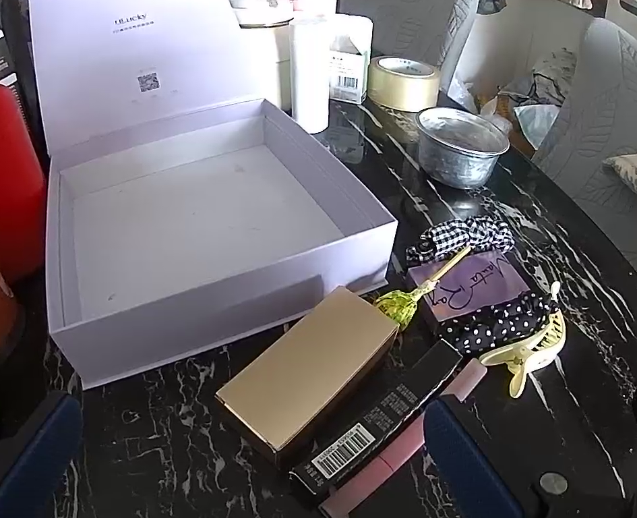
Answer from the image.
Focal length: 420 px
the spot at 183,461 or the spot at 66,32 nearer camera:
The spot at 183,461.
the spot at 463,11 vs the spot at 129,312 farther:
The spot at 463,11.
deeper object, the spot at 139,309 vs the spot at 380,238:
The spot at 380,238.
